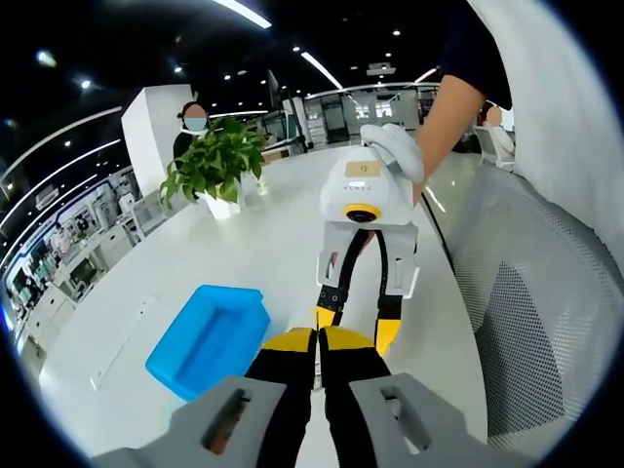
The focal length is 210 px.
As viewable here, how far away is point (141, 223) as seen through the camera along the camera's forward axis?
1778mm

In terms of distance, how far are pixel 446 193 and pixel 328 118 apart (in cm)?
440.3

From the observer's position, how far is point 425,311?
8.64 inches

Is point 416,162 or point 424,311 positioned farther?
point 424,311

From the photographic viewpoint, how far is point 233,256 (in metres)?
0.437

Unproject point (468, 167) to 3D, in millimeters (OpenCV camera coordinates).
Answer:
(2894, -1279, 2968)

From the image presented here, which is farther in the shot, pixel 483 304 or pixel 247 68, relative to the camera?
pixel 247 68

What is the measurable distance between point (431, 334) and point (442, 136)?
234mm

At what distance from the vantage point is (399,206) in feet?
0.446

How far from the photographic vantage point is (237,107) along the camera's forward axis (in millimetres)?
4426

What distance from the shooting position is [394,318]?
0.519 feet

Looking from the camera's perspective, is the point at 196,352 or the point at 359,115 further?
the point at 359,115

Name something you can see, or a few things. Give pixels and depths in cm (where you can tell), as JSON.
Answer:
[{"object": "mesh office chair", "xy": [545, 312]}, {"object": "potted plant", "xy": [214, 166], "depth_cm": 48.8}, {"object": "blue container", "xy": [210, 336], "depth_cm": 24.7}]

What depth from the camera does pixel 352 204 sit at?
0.447 ft

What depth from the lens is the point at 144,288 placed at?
39.2 centimetres

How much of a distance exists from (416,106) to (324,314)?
21.029 ft

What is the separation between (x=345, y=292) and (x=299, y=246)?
243mm

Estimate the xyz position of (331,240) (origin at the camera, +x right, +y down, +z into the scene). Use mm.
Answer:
(14, 6, 199)
